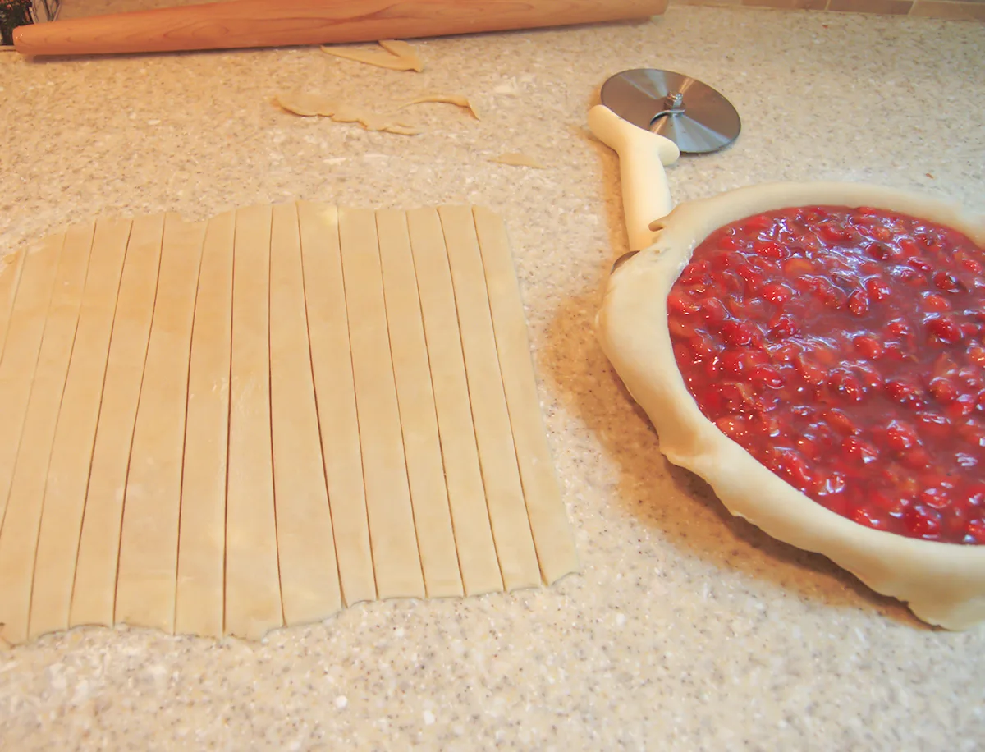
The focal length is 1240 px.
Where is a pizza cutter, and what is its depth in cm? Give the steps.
Position in the image: (657, 137)
Endpoints: (614, 267), (676, 74)
Span in pixels = √((676 - 614)² + (267 - 74)²) = 203 px
True span ≈ 13.9 cm
Distance from the camera = focal length · true span / span in pixels = 1240 · 13.9 / 203 = 84.9 cm
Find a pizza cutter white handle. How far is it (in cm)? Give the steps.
Position in the image: (637, 171)
Endpoints: (605, 106), (652, 242)
Span in pixels = √((652 - 605)² + (242 - 106)²) = 144 px
True span ≈ 9.3 cm
Distance from the camera = focal length · true span / span in pixels = 1240 · 9.3 / 144 = 80.1 cm
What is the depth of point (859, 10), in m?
0.985
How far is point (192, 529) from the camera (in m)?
0.626
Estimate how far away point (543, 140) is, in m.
0.838
